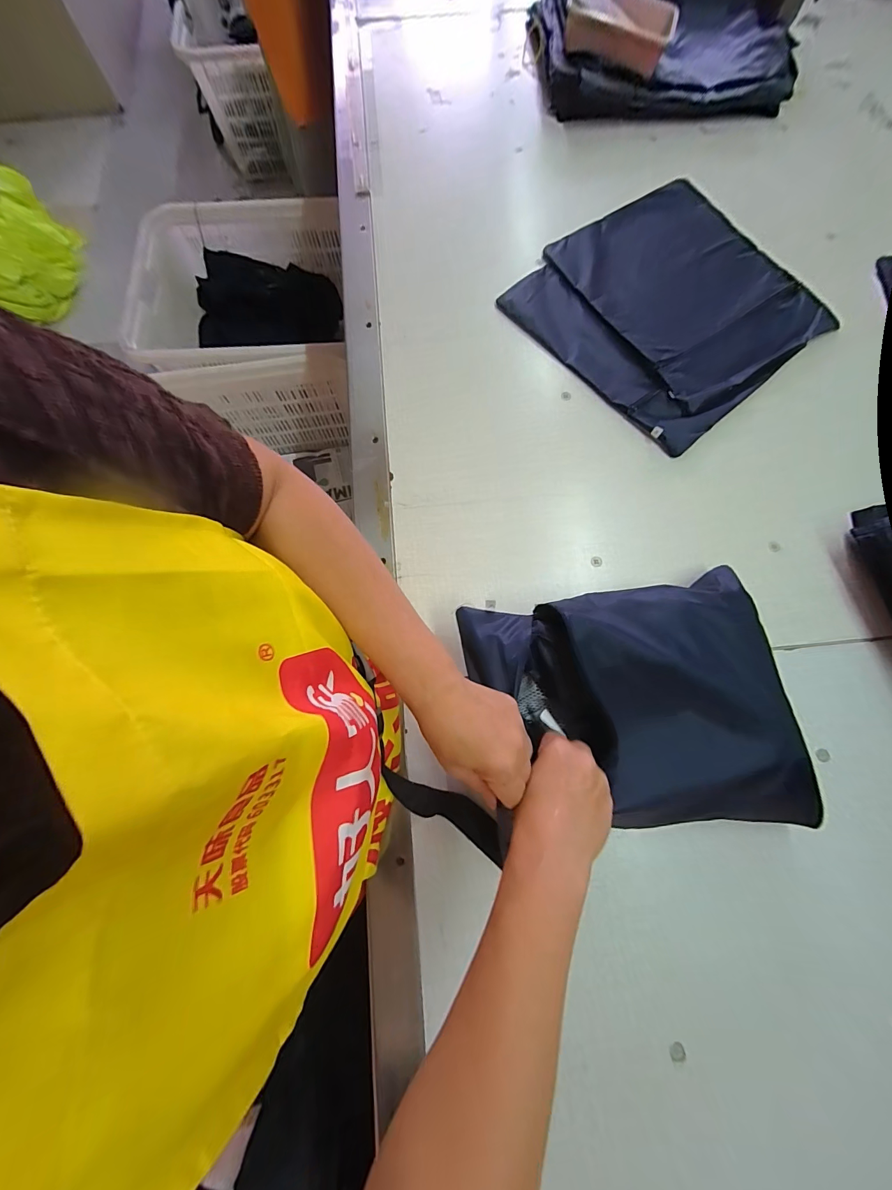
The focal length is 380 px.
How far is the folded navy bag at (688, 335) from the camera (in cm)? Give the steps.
Opposite edges: (575, 230), (754, 393)
True span ~ 35.1 cm
Span in the image = sqrt((754 - 575)**2 + (393 - 230)**2) = 242 px
Depth = focal length * true span / span in the image = 380 * 35.1 / 242 = 55.1 cm
